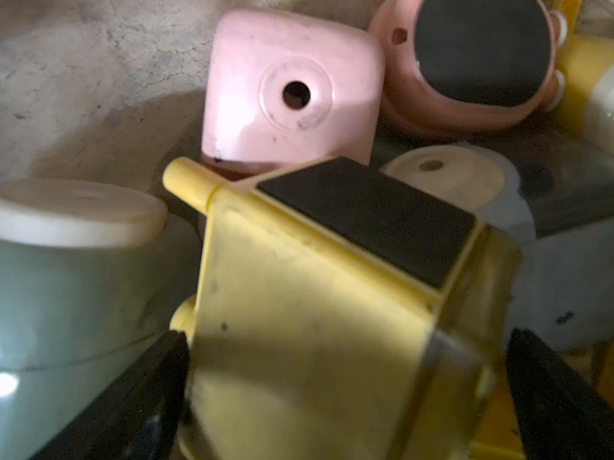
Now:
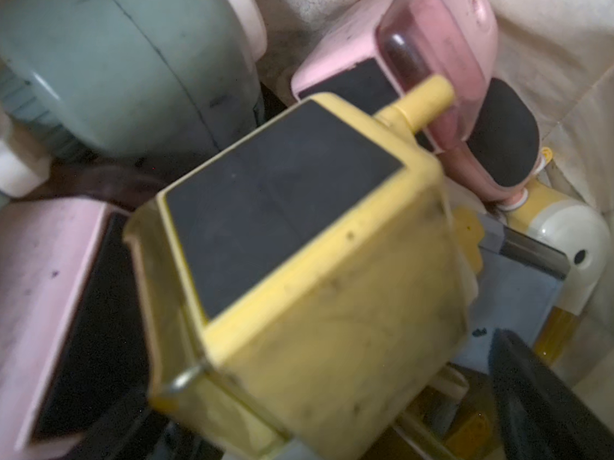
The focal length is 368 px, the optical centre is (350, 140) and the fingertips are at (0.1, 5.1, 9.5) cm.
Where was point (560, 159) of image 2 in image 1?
out of view
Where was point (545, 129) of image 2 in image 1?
out of view
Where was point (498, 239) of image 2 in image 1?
[527, 226]
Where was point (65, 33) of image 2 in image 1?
out of view
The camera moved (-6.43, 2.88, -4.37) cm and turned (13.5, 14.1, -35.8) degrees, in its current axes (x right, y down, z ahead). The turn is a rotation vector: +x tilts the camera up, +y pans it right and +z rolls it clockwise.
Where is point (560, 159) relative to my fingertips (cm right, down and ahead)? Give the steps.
Same point in image 1: out of view, so can't triangulate
Depth by eye ≈ 21.6 cm
Right of the camera = (x - centre x) · depth / focal length = (560 - 350) · 21.6 / 368 = 12.3 cm
Down from the camera = (y - centre y) · depth / focal length = (159 - 140) · 21.6 / 368 = 1.1 cm
From the fingertips = (right, down, depth) - fingertips = (12.3, 1.1, 21.6) - (0.1, 5.1, 9.5) = (12.2, -4.0, 12.1) cm
Is that point where the fingertips would close? no
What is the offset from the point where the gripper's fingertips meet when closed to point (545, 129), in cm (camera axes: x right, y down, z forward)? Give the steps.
Same point in image 1: out of view, so can't triangulate
Depth by eye ≈ 22.0 cm
Right of the camera = (x - centre x) · depth / focal length = (545 - 350) · 22.0 / 368 = 11.7 cm
Down from the camera = (y - centre y) · depth / focal length = (129 - 140) · 22.0 / 368 = -0.7 cm
From the fingertips = (right, down, depth) - fingertips = (11.7, -0.7, 22.0) - (0.1, 5.1, 9.5) = (11.6, -5.8, 12.5) cm
Is that point where the fingertips would close? no
